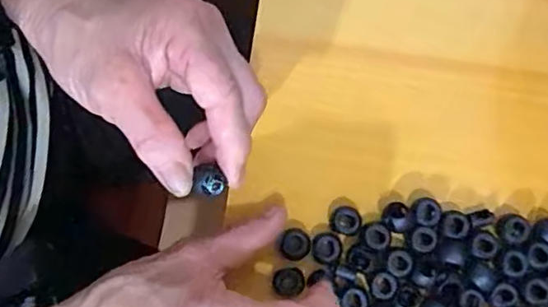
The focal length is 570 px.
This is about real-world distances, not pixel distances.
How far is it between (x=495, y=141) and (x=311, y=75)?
116mm

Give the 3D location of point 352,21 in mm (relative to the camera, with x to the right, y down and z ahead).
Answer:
(49, -82, 353)

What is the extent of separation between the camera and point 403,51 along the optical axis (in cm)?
35.0

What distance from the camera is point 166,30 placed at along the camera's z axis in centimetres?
24.7

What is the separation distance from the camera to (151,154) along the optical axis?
0.26 m

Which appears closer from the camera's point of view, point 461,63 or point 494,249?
point 494,249

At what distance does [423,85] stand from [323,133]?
68 millimetres

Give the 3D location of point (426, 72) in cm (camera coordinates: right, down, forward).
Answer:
(9.3, -5.0, 34.7)

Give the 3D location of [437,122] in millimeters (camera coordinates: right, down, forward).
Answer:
(98, -19, 340)

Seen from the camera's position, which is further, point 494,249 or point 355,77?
point 355,77

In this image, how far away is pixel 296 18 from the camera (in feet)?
1.16

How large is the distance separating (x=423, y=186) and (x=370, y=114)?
53 mm

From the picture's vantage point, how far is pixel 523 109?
34.2 cm

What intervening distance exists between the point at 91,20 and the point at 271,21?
0.13 metres

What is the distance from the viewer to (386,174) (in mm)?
333

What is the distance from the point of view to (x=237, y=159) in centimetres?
26.2

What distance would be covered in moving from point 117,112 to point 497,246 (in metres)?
0.21

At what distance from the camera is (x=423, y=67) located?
0.35m

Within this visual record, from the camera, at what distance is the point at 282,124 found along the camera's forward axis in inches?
13.43

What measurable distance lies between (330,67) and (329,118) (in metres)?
0.03

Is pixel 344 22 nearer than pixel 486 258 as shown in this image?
No
